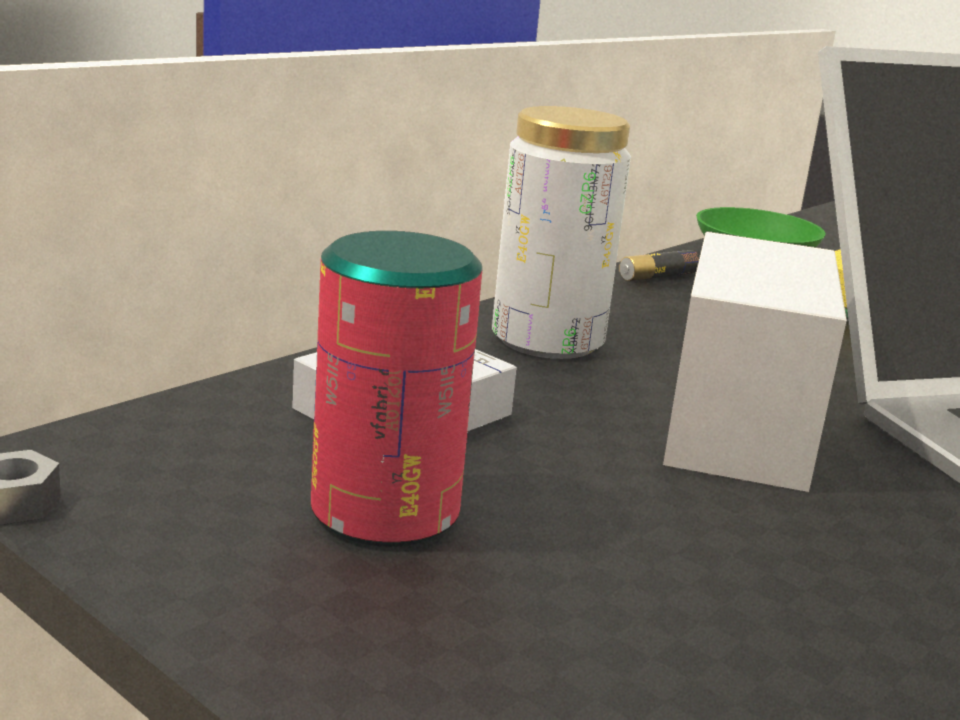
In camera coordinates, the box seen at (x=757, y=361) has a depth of 558 mm.
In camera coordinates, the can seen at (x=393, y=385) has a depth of 461 mm.
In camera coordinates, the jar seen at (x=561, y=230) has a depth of 677 mm.
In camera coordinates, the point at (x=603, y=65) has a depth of 1303 mm.
